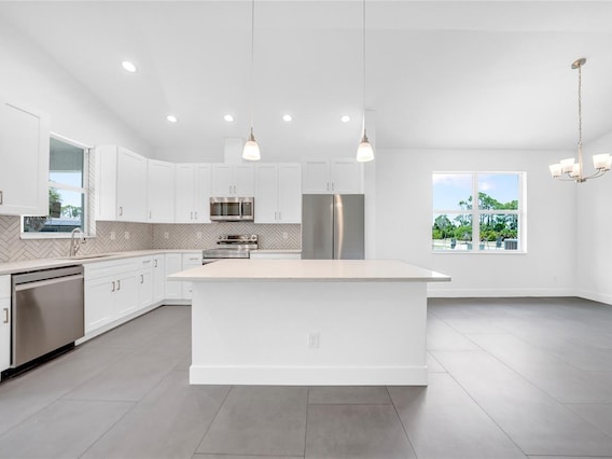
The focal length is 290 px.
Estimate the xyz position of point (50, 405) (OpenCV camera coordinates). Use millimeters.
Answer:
(-1879, 1297, 2222)

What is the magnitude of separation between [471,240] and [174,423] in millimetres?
5926

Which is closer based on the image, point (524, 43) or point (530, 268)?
point (524, 43)

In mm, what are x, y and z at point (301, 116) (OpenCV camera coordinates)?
(-72, -1861, 4856)

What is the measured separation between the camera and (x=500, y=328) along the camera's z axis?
3939 mm

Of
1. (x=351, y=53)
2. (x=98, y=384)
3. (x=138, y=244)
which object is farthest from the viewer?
(x=138, y=244)

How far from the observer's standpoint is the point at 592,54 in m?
3.61

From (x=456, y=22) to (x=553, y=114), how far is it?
9.61 feet

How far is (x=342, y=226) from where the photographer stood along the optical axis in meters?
4.64

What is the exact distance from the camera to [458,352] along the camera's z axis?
314 centimetres

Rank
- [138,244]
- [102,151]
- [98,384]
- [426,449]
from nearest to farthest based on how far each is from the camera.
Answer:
[426,449]
[98,384]
[102,151]
[138,244]

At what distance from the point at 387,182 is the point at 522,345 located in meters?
3.49

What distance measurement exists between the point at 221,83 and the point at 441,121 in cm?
358

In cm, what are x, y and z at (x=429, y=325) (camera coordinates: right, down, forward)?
(172, 134, 404)

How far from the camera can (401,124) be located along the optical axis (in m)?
5.00

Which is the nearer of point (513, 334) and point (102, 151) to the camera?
point (513, 334)

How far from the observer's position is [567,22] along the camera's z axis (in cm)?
314

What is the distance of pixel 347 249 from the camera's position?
15.1 feet

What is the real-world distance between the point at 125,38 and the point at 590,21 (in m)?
5.29

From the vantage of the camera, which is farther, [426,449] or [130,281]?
[130,281]

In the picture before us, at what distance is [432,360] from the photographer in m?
2.96

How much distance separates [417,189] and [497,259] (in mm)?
2141

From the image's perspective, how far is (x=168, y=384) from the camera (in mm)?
2510
